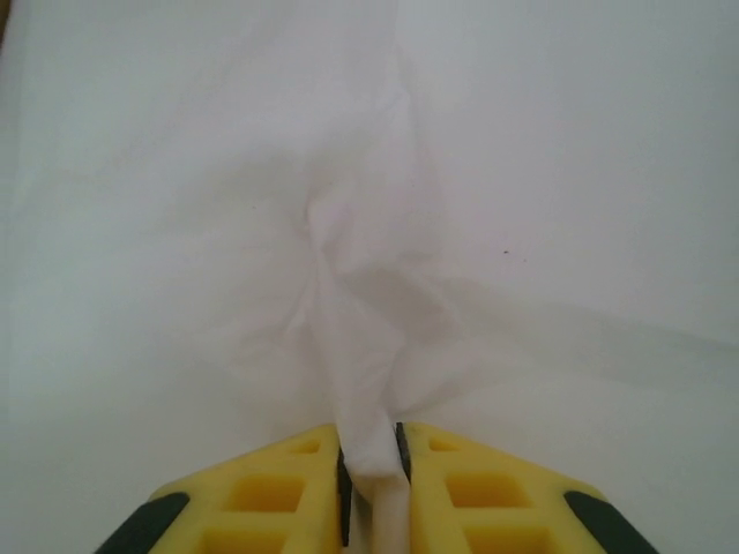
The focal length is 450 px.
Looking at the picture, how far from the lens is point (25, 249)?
0.10m

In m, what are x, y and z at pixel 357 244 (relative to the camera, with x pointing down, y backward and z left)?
(-0.007, -0.102, 0.004)

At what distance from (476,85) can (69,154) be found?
101mm

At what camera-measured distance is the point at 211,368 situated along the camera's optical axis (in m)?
0.10

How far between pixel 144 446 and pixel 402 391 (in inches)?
2.11

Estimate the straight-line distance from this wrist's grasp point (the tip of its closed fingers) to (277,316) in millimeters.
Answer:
34

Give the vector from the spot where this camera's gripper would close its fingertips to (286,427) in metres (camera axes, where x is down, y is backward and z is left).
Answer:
(-0.003, -0.001, 0.019)

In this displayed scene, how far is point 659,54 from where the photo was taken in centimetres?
11.4

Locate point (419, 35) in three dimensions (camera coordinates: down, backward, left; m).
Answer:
(-0.064, -0.121, -0.012)

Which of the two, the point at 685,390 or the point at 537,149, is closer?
the point at 685,390

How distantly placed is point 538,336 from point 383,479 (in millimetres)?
43

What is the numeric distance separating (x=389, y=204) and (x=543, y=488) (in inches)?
2.58

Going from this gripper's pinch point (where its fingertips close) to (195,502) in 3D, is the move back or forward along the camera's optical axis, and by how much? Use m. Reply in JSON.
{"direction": "back", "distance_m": 0.033}

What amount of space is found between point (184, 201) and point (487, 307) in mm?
72

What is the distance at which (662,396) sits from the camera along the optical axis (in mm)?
91

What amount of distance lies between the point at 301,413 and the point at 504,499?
44 mm

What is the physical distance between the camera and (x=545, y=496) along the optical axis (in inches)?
2.42

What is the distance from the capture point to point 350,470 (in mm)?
78

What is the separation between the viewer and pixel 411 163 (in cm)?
10.7

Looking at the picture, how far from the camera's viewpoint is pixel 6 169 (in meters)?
0.10

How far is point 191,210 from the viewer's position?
0.10 m

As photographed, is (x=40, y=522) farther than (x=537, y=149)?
No

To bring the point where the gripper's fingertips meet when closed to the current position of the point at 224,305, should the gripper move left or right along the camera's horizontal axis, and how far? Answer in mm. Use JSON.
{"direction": "left", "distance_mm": 33}

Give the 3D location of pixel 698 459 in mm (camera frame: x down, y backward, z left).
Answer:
(36, -86, -63)
